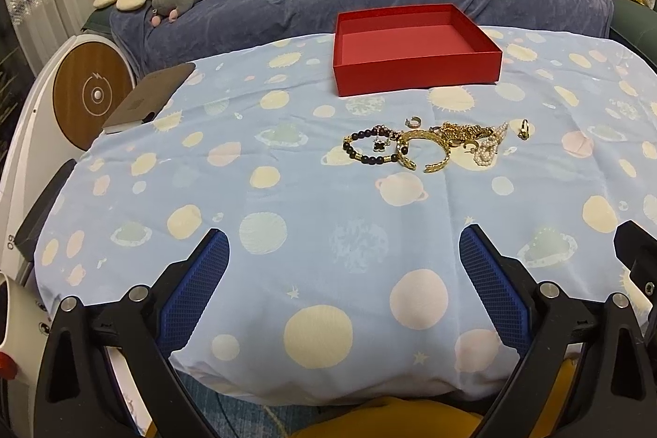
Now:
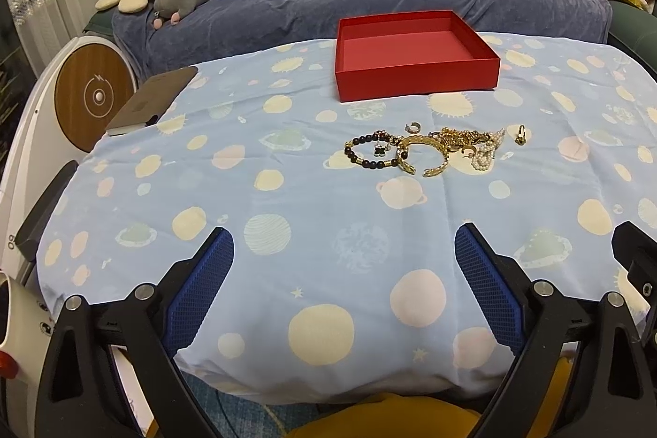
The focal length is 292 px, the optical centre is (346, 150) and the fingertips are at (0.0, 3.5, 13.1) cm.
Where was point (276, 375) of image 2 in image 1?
[271, 378]
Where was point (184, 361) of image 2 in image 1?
[179, 362]
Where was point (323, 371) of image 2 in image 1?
[319, 374]
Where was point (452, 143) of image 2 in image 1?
[454, 138]
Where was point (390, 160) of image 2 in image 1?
[389, 155]
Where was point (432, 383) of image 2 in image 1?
[433, 387]
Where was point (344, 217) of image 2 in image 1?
[341, 215]
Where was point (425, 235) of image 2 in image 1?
[426, 233]
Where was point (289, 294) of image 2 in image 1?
[285, 294]
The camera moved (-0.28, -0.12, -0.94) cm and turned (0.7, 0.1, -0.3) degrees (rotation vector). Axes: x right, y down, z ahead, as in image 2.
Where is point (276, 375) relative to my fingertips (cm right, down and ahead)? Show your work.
In image 1: (271, 378)
Lens distortion: too large to triangulate
Depth by eye ≈ 17.0 cm
Right of the camera ≈ -5.4 cm
Down from the camera ≈ 17.3 cm
Offset = (right, down, depth) - fingertips = (-5.4, 17.3, 17.0) - (0.0, 3.5, 13.1) = (-5.4, 13.8, 3.9) cm
Between the fingers? no
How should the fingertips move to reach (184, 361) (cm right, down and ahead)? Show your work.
In image 1: (179, 362)
Lens distortion: too large to triangulate
Depth by eye ≈ 17.4 cm
Right of the camera ≈ -14.2 cm
Down from the camera ≈ 18.4 cm
Offset = (right, down, depth) - fingertips = (-14.2, 18.4, 17.4) - (0.0, 3.5, 13.1) = (-14.2, 14.9, 4.3) cm
Between the fingers? no
